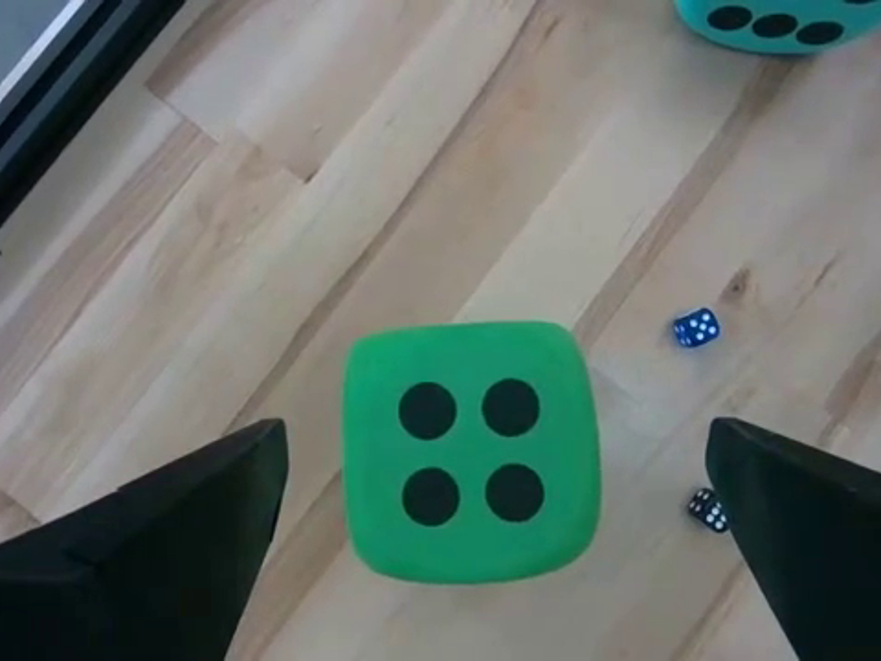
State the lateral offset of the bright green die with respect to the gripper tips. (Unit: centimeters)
0.3 cm to the left
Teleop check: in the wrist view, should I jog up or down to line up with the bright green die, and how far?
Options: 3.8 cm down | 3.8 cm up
3.8 cm down
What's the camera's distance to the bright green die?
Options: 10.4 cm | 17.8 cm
17.8 cm
